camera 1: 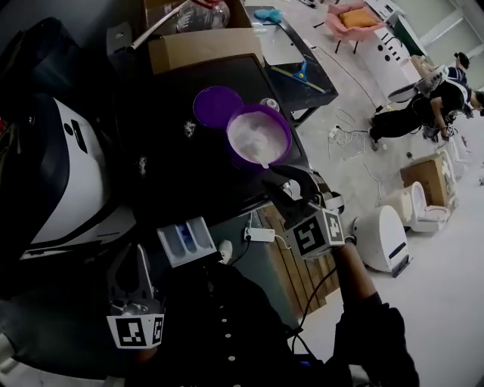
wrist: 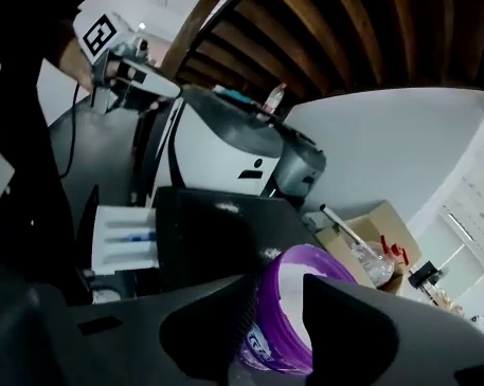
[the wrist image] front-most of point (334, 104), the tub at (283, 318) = tub at (283, 318)
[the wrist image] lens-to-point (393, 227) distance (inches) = 34.5
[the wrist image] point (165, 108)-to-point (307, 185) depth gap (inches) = 20.2
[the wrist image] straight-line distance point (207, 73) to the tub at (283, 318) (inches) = 78.4
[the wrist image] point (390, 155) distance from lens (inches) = 38.0
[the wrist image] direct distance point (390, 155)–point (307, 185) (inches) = 30.5
